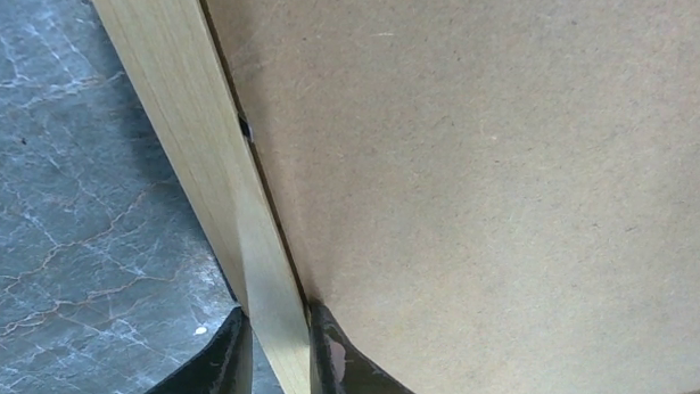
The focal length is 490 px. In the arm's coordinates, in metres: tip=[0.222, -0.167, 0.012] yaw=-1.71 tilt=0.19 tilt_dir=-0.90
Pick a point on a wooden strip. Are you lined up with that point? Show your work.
Wooden strip: at (153, 17)
Where the gripper would land: (279, 313)
Offset right in the image ~ -0.022 m
Offset up in the image ~ 0.087 m
Image right, in the arm's axes = (cos(yaw), sin(yaw)) = (cos(-1.71), sin(-1.71)) = (-0.139, -0.990)
Image up, in the arm's axes = (-sin(yaw), cos(yaw)) = (0.990, -0.139)
Move = offset right * image right + offset up * image up = -0.022 * (-0.139, -0.990) + 0.087 * (0.990, -0.139) = (0.089, 0.010) m
Target = tip + move = (0.222, -0.167) + (0.089, 0.010) = (0.311, -0.157) m
Length of the move = sqrt(0.089**2 + 0.010**2) = 0.090 m
Lined up (within 0.02 m)? 0.090 >= 0.02, so no
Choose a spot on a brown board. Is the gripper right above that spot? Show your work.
Brown board: at (508, 125)
Where the gripper would land: (279, 313)
Offset right in the image ~ 0.058 m
Offset up in the image ~ 0.057 m
Image right, in the arm's axes = (cos(yaw), sin(yaw)) = (cos(-1.71), sin(-1.71)) = (-0.139, -0.990)
Image up, in the arm's axes = (-sin(yaw), cos(yaw)) = (0.990, -0.139)
Move = offset right * image right + offset up * image up = 0.058 * (-0.139, -0.990) + 0.057 * (0.990, -0.139) = (0.048, -0.065) m
Target = tip + move = (0.222, -0.167) + (0.048, -0.065) = (0.270, -0.232) m
Length of the move = sqrt(0.048**2 + (-0.065)**2) = 0.081 m
Lined up (within 0.02 m)? 0.081 >= 0.02, so no
